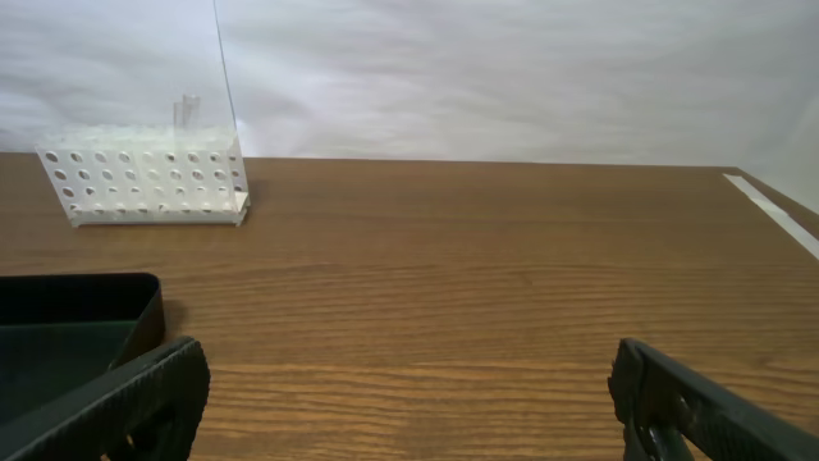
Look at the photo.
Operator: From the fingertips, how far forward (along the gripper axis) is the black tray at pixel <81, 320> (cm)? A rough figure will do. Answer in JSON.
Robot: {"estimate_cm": 18}
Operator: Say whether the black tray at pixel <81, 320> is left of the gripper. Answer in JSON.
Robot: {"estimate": true}
